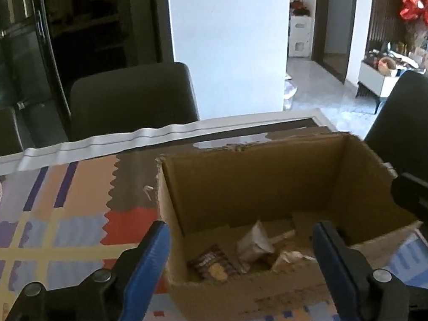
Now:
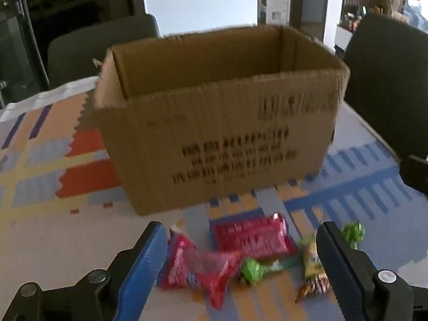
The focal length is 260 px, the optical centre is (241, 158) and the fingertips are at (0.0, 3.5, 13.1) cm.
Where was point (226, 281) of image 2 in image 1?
out of view
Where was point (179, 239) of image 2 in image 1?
out of view
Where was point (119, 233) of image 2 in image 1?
out of view
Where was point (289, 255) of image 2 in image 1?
out of view
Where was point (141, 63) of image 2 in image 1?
[194, 176]
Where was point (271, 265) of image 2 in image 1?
out of view
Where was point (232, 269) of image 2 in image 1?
out of view
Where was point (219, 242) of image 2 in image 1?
out of view
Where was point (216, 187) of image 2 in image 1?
[270, 301]
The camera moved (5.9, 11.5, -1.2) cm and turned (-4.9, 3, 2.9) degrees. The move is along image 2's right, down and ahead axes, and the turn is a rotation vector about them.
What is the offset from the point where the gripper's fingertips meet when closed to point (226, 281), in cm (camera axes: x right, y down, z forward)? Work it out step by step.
Same point in image 1: out of view, so can't triangulate
Depth by eye ≈ 20.2 cm
Right of the camera ≈ -1.3 cm
Down from the camera ≈ 10.4 cm
Offset = (right, down, depth) − fingertips = (-1.3, 10.4, 20.2) − (0.0, 3.5, 13.1) = (-1.3, 6.9, 7.1) cm
Between the fingers? no
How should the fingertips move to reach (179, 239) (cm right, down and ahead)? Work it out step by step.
Same point in image 1: out of view, so can't triangulate
Depth by eye ≈ 23.2 cm
Right of the camera ≈ -5.9 cm
Down from the camera ≈ 7.7 cm
Offset = (right, down, depth) − fingertips = (-5.9, 7.7, 23.2) − (0.0, 3.5, 13.1) = (-5.9, 4.2, 10.1) cm
Between the fingers? no
